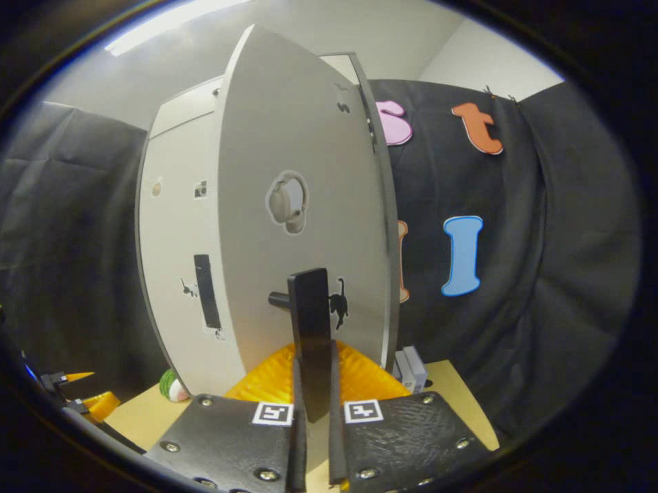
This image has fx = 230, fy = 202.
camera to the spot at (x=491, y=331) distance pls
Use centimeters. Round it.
The depth of the spot at (x=491, y=331) is 68 cm.
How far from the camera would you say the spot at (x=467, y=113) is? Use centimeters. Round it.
The spot at (x=467, y=113) is at a depth of 59 cm.
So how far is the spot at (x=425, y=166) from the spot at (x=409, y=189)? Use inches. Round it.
Taking depth into account, the spot at (x=425, y=166) and the spot at (x=409, y=189) are 4 in apart.
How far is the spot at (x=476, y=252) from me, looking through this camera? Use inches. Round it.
The spot at (x=476, y=252) is at a depth of 26 in.
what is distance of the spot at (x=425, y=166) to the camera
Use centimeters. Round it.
Seen from the camera, the spot at (x=425, y=166) lies at a depth of 65 cm.
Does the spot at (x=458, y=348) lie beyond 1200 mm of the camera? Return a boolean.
False
